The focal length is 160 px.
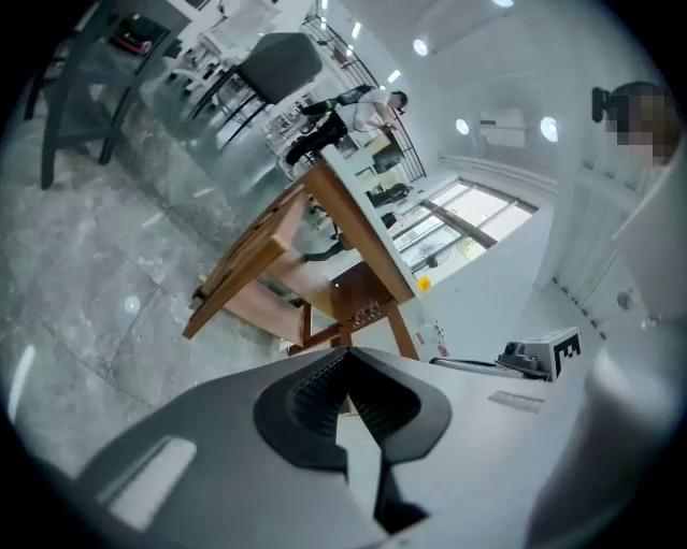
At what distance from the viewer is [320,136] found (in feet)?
4.38

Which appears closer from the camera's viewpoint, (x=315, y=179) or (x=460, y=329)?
(x=315, y=179)

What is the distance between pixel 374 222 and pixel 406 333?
15.06 inches

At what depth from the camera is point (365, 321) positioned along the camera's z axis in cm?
64.1

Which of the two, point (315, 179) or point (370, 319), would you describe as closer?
point (315, 179)

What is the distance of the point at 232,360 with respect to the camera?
56.6 centimetres

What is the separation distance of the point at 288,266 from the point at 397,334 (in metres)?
0.45

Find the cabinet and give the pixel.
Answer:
(321, 269)

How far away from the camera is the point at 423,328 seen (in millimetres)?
1985

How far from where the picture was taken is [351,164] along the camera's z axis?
0.53 m

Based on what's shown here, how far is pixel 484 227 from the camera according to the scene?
3164 mm

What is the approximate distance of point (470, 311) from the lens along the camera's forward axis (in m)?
2.24

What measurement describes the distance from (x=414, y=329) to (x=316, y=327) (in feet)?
4.86

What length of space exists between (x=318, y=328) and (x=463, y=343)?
7.562 feet

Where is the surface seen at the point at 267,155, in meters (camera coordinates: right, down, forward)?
(-0.835, -1.297, 1.410)

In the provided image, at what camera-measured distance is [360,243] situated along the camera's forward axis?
1.396 feet

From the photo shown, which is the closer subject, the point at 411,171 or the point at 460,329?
the point at 460,329

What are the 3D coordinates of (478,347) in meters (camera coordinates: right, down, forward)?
(1.993, 1.099, 1.862)
